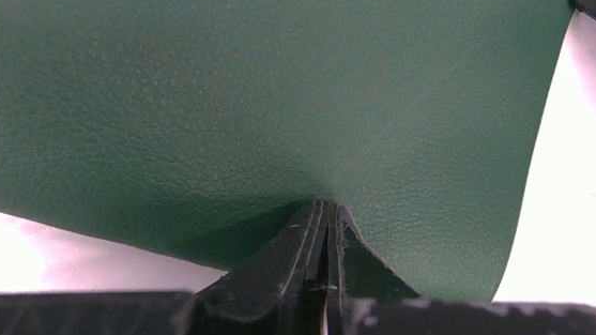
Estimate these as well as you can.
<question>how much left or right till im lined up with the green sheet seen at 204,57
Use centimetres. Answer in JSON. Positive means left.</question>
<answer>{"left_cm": 3.4}</answer>
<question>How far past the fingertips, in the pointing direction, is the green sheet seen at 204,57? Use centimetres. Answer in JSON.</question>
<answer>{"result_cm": 2.2}</answer>
